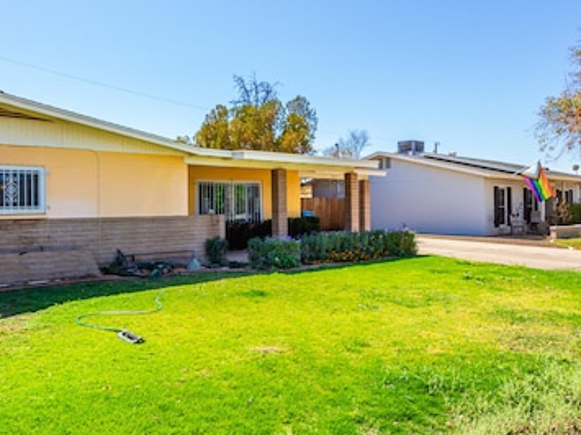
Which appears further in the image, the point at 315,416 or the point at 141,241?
the point at 141,241

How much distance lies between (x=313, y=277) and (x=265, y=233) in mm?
5864

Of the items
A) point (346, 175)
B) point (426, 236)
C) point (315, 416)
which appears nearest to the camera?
point (315, 416)

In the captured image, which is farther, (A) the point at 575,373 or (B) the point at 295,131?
(B) the point at 295,131

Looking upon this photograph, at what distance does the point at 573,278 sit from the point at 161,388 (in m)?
10.2

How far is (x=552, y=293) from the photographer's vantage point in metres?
9.53

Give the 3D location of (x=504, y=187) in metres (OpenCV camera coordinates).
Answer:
(11.33, -1.62, 25.80)

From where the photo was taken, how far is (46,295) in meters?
8.91

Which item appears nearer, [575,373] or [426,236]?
[575,373]

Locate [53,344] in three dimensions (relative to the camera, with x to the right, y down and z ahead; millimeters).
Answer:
(-2808, 1494, 5850)

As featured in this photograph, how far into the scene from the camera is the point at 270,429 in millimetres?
3692

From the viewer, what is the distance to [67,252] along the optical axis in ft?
35.5

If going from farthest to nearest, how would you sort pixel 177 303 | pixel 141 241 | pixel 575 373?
1. pixel 141 241
2. pixel 177 303
3. pixel 575 373

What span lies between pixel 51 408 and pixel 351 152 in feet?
160

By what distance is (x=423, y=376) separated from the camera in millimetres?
4824

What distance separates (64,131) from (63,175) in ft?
3.40

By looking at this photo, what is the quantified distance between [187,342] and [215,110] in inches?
1246

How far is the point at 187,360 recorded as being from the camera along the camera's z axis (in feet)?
17.3

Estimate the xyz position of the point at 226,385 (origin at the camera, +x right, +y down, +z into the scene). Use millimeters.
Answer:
(-589, 1538, 4555)

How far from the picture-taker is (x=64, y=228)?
11.2m

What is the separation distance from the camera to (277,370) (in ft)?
16.3

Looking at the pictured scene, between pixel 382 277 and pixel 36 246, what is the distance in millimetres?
7738

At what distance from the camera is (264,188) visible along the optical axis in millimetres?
17480
